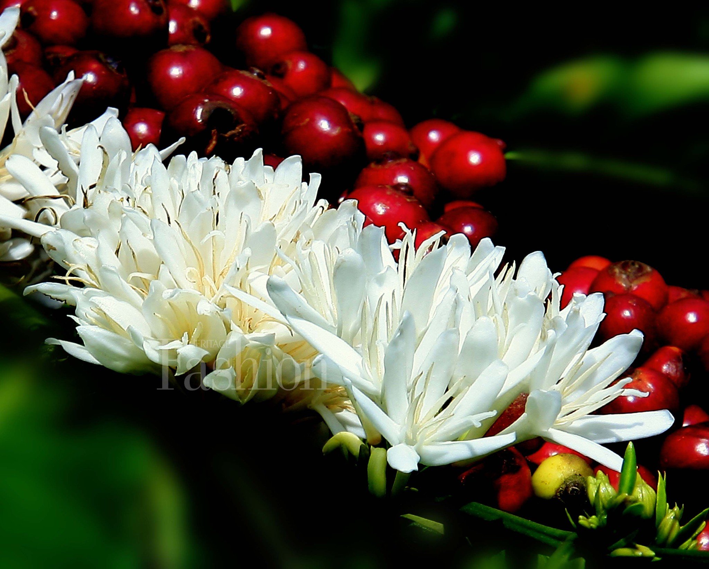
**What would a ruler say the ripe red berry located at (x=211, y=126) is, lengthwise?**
1.6 centimeters

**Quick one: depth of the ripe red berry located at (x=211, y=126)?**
18.6 centimeters

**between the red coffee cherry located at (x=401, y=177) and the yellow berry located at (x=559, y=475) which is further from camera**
the red coffee cherry

